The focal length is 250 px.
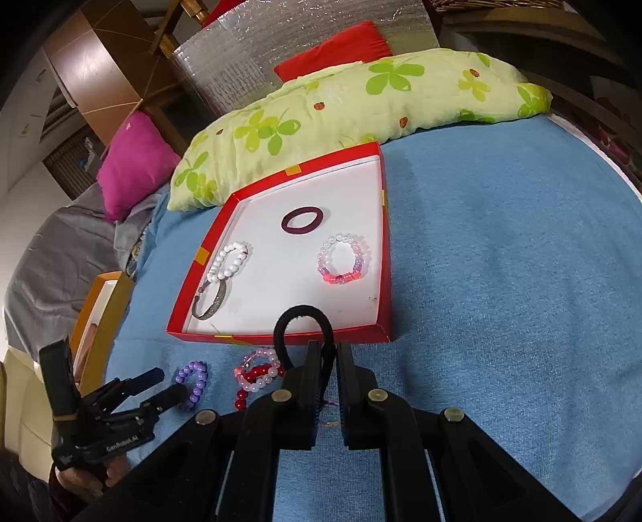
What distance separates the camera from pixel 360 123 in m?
0.32

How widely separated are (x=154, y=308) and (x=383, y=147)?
474 millimetres

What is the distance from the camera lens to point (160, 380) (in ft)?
0.77

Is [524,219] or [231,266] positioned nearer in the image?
[524,219]

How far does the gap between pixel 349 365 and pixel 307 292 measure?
5.20 inches

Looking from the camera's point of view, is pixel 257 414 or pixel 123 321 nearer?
pixel 257 414

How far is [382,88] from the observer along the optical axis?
281 mm

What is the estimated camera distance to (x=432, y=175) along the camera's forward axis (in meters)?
0.25

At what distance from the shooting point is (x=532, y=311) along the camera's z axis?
13.1cm

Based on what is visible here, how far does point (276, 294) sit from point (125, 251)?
2.245 ft

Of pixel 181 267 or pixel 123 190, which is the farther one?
pixel 123 190

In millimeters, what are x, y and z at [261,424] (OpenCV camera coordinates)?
(-19, 42, 63)

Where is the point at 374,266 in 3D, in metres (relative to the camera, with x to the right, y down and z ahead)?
(0.042, -0.014, 0.208)

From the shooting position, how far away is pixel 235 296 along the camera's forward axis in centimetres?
26.9

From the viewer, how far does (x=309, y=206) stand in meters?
0.30

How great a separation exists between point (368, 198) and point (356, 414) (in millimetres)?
240

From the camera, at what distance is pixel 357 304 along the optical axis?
7.70 inches

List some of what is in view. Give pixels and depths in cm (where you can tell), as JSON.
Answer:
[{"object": "purple bead bracelet", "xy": [192, 380]}, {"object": "black hair band", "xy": [301, 321]}, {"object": "magenta cushion", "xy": [133, 164], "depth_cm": 59.9}, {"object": "pink-white bracelet", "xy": [259, 369]}, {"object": "white bead bracelet", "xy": [228, 261]}, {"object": "red tray", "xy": [384, 240], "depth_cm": 19.8}]
